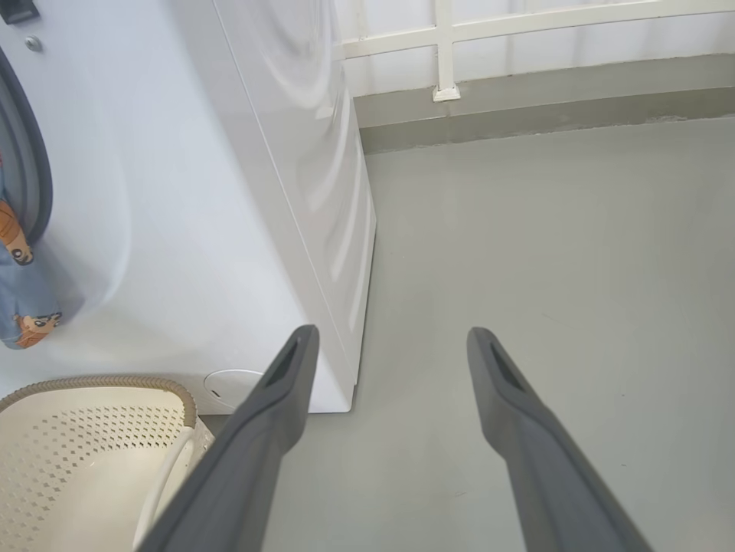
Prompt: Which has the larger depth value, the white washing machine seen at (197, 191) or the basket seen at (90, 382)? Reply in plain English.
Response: The basket is further.

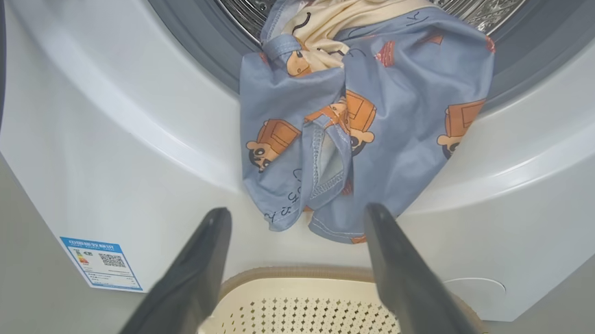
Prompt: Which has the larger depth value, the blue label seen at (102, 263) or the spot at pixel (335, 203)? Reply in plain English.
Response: The blue label seen at (102, 263) is further.

